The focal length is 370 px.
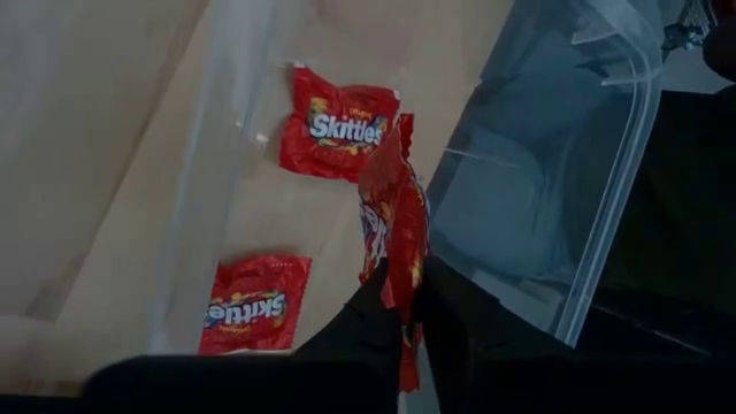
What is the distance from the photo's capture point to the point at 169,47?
0.196 meters

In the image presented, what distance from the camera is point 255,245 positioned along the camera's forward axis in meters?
0.247

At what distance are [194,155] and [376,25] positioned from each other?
5.79 inches

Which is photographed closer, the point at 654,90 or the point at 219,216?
the point at 654,90

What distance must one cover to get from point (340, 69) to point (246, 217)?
116mm

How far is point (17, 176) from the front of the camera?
6.96 inches

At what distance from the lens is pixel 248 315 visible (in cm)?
23.4

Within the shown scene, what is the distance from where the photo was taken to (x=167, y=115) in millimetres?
203

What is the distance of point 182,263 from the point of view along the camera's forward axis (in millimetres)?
225

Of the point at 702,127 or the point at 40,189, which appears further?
the point at 702,127

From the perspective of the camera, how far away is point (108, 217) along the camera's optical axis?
0.656 ft

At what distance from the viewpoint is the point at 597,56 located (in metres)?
0.162

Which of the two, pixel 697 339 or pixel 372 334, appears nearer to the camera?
pixel 372 334

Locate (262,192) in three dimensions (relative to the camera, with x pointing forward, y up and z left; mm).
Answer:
(241, 11, 70)

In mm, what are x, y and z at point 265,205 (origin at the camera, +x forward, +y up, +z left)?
(244, 3, 69)

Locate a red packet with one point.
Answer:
(391,224)

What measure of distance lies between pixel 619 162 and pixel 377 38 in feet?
0.555

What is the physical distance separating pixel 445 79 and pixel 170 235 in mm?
226
